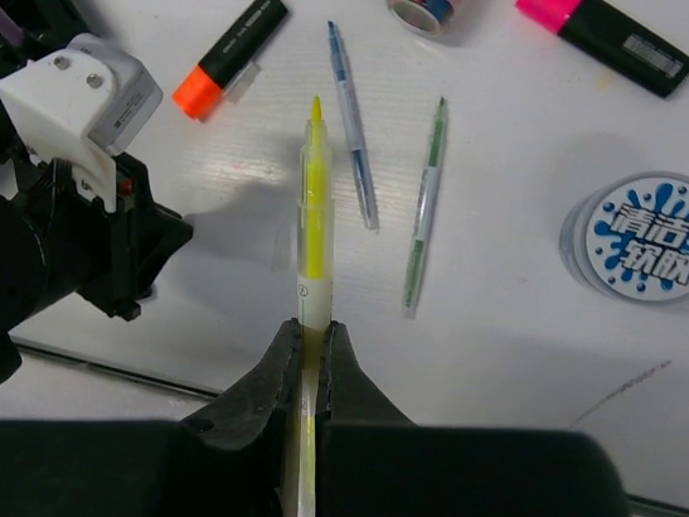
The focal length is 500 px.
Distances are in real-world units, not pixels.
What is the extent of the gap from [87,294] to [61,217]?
0.062 m

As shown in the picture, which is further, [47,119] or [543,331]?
[543,331]

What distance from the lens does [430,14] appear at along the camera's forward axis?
0.956 feet

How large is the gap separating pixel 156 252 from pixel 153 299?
2.68 inches

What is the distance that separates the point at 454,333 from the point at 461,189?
94 mm

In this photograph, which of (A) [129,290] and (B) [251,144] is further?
(B) [251,144]

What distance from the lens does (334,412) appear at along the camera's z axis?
81 millimetres

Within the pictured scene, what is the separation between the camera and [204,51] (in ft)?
1.226

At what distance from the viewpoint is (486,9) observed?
31.7 cm

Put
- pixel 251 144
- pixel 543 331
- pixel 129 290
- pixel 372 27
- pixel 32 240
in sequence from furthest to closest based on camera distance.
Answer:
1. pixel 251 144
2. pixel 372 27
3. pixel 543 331
4. pixel 129 290
5. pixel 32 240

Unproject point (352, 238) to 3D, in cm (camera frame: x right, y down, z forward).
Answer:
(0.5, -1.3, 34.4)

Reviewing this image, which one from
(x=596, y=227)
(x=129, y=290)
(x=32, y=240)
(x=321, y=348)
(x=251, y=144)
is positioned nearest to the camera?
(x=321, y=348)

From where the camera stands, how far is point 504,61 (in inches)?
12.38

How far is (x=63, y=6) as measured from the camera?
0.369m

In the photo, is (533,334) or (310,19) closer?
(533,334)

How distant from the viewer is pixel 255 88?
1.189 ft

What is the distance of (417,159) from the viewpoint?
331 mm

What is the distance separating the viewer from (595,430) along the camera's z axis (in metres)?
0.304

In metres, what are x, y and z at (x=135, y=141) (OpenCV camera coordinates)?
(-0.167, -0.093, 0.393)

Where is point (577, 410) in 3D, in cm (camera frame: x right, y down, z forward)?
(14.5, 9.5, 30.7)

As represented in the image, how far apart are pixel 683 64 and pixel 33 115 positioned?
332 millimetres

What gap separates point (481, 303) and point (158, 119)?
280 mm

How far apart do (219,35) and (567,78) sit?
24.5 centimetres
